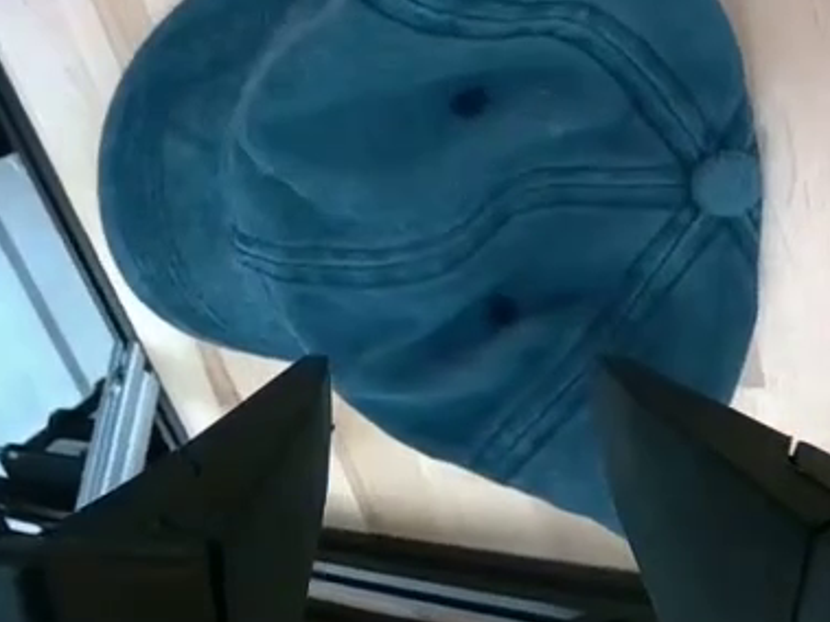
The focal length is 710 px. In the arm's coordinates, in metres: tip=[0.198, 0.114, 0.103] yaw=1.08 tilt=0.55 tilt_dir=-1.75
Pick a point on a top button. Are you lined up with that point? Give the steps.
Top button: at (728, 174)
Going straight down, the gripper lands at: (640, 183)
Offset right in the picture ≈ 0.020 m
Offset up in the picture ≈ 0.005 m
Picture right, in the arm's axes = (cos(yaw), sin(yaw)) = (cos(1.08), sin(1.08)) = (0.471, 0.882)
Picture up, in the arm's axes = (-sin(yaw), cos(yaw)) = (-0.882, 0.471)
Move = offset right · picture right + offset up · picture up = 0.020 · (0.471, 0.882) + 0.005 · (-0.882, 0.471) = (0.005, 0.020) m
New position = tip + move = (0.198, 0.114) + (0.005, 0.020) = (0.203, 0.134) m
Distance to move = √(0.005² + 0.020²) = 0.021 m
Lined up (within 0.02 m)? 0.021 ≥ 0.02, so no
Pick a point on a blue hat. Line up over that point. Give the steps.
Blue hat: at (430, 187)
Going straight down, the gripper lands at: (640, 183)
Offset right in the picture ≈ -0.043 m
Offset up in the picture ≈ 0.001 m
Picture right, in the arm's axes = (cos(yaw), sin(yaw)) = (cos(1.08), sin(1.08)) = (0.471, 0.882)
Picture up, in the arm's axes = (-sin(yaw), cos(yaw)) = (-0.882, 0.471)
Move = offset right · picture right + offset up · picture up = -0.043 · (0.471, 0.882) + 0.001 · (-0.882, 0.471) = (-0.021, -0.037) m
New position = tip + move = (0.198, 0.114) + (-0.021, -0.037) = (0.177, 0.077) m
Distance to move = √((-0.021)² + (-0.037)²) = 0.043 m
Lined up before moving (within 0.02 m)? 0.043 ≥ 0.02, so no
